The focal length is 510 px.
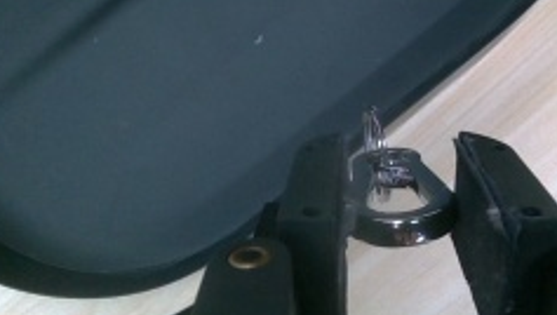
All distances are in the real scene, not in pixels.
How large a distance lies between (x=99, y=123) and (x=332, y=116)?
0.308 feet

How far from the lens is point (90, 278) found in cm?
21.4

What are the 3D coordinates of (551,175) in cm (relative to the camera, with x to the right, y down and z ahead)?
(12.5, 0.8, 21.9)

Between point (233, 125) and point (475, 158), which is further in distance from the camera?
point (233, 125)

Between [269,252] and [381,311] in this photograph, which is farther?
[381,311]

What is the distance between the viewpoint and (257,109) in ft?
0.709

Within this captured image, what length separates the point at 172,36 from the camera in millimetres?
215

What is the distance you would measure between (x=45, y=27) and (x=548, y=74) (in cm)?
21.4

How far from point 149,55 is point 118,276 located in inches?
3.54

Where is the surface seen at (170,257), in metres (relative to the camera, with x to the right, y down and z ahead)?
(-0.043, 0.041, 0.219)

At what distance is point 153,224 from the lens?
0.218 meters

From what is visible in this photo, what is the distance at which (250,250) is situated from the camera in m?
0.074

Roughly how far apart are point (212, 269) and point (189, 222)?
150 mm

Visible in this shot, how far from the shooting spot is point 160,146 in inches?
8.54

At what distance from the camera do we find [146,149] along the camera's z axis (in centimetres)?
21.7

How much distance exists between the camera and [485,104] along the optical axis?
218 millimetres

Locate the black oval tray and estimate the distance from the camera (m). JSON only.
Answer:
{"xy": [207, 38], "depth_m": 0.215}

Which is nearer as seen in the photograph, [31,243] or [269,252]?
[269,252]
